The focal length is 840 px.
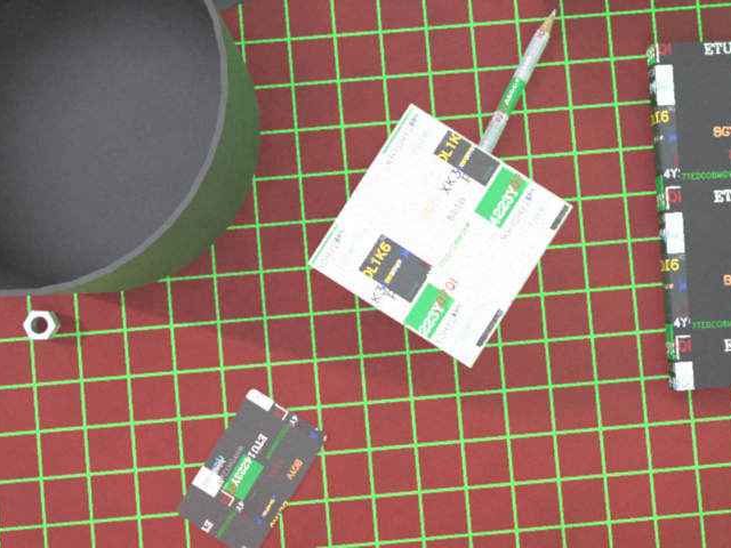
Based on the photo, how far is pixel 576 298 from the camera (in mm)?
503

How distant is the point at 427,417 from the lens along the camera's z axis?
504 millimetres

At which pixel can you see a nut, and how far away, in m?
(32, 324), 0.508 m

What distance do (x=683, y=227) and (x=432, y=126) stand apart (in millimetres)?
247

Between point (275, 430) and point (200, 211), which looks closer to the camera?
point (200, 211)

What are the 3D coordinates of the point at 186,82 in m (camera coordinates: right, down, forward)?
(-0.106, -0.114, 0.511)

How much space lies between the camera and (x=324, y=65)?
1.682 feet

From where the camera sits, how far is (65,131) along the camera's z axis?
512 mm

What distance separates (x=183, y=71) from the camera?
0.51m

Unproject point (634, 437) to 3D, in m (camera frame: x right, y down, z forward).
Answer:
(0.161, 0.098, 0.499)

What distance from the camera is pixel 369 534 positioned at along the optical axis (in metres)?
0.50

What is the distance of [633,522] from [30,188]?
41.0 centimetres

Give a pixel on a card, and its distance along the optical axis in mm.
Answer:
(251, 473), 505 mm

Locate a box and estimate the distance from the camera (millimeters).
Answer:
(440, 235), 307 millimeters

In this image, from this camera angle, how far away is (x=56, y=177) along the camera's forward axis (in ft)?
1.68

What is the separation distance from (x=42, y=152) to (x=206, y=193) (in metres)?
0.15

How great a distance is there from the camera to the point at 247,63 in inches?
20.25
